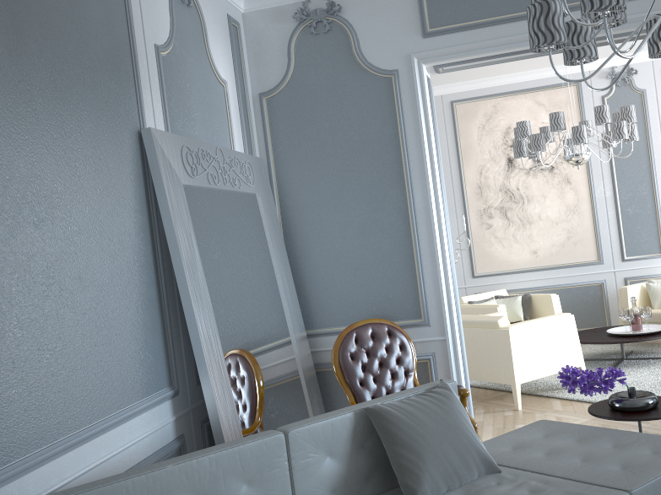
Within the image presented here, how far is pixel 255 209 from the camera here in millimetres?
3950

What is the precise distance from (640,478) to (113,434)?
5.68 feet

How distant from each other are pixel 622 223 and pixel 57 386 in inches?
250

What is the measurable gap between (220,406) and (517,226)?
5288mm

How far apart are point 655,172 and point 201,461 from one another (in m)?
6.31

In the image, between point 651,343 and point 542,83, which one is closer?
point 651,343

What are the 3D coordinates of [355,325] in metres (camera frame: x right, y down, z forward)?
(0.14, 0.42, 4.01)

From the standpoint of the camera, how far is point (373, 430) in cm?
263

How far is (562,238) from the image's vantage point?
7.48m

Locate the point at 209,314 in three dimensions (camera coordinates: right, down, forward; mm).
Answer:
(-487, 269, 3027)

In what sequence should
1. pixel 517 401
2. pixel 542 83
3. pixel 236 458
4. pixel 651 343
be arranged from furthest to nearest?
pixel 542 83, pixel 651 343, pixel 517 401, pixel 236 458

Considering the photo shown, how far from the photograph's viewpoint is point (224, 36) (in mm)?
4008

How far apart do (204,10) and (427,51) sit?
4.02 ft

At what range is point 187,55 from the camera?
3.48 metres

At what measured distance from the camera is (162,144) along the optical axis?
9.74ft

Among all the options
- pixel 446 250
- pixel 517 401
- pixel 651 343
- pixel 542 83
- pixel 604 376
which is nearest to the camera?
pixel 604 376

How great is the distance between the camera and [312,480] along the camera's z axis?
246 centimetres

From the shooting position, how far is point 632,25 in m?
3.90

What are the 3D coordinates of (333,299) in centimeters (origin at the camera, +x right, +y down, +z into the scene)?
(2, 30, 429)

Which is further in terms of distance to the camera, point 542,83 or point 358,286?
point 542,83

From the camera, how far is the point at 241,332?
3348 millimetres

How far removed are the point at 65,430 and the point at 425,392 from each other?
4.15ft

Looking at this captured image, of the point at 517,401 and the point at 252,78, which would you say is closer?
the point at 252,78
